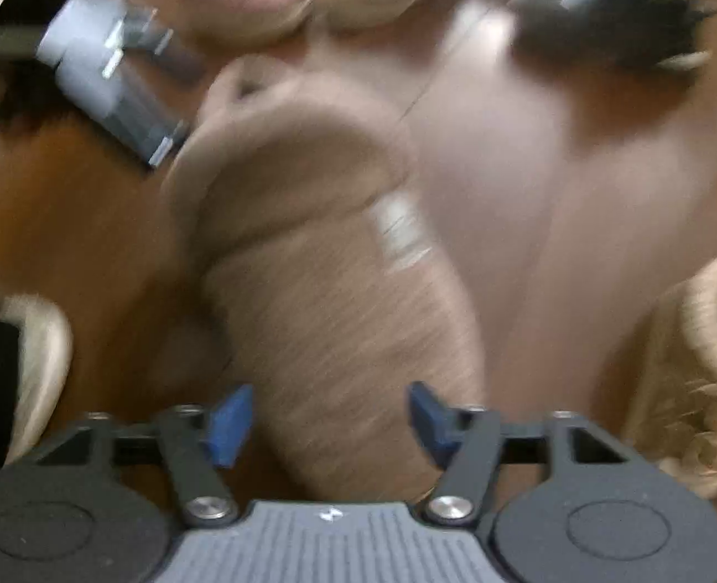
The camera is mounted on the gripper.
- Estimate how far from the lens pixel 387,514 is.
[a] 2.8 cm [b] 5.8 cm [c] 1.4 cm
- [b] 5.8 cm
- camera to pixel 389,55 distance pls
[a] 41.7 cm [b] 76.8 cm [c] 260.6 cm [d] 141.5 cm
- [a] 41.7 cm
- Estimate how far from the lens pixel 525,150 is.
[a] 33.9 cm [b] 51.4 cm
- [a] 33.9 cm
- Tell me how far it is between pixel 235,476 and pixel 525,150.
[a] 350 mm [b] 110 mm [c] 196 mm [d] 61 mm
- [a] 350 mm
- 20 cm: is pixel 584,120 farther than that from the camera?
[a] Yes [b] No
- [a] Yes
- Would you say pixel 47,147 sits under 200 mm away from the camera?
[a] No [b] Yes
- [a] No
